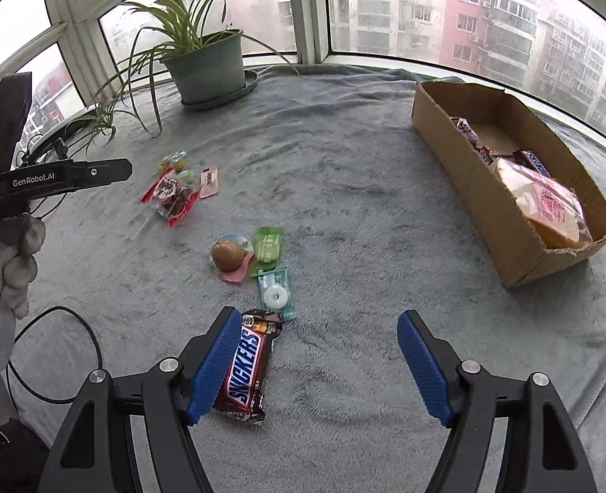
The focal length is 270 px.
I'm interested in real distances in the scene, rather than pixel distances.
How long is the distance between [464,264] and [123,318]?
30.7 cm

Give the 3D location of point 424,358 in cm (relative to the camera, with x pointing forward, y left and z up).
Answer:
(7.9, -4.1, -3.9)

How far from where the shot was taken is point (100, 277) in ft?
0.751

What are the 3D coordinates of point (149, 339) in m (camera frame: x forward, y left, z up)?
(0.188, 0.130, -0.079)

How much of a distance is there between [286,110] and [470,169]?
256 mm

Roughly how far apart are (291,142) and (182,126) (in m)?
0.208

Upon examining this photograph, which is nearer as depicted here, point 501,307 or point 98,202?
point 501,307

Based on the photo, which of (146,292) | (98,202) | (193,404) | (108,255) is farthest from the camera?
(98,202)

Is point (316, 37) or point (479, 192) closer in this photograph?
point (479, 192)

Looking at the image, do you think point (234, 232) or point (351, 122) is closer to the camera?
point (234, 232)

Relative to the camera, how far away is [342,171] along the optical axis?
26.4 cm

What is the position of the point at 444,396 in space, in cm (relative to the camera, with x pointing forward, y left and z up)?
(6.1, -4.1, -4.5)

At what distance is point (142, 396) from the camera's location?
5.9 centimetres

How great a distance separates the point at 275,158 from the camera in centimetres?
28.8

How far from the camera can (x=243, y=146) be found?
31.0 centimetres

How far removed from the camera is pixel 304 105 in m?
0.338

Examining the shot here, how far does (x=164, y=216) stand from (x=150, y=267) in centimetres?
6.2

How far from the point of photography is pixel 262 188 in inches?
10.38

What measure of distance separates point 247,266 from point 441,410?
0.180 m

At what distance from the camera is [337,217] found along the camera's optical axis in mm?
233

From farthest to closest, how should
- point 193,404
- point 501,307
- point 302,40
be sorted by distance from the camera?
point 302,40 → point 501,307 → point 193,404

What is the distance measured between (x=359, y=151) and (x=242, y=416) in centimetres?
27.4

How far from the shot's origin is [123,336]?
0.191 m
